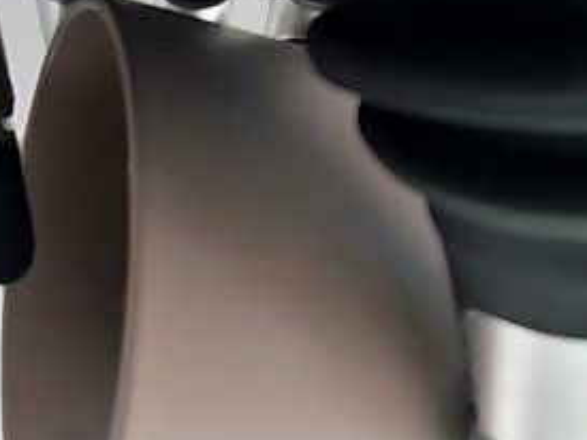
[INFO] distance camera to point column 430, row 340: 0.101 metres.
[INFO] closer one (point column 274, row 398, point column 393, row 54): Point column 393, row 54.
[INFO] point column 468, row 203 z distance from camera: 0.068 metres.
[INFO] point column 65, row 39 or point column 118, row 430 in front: Point column 118, row 430.
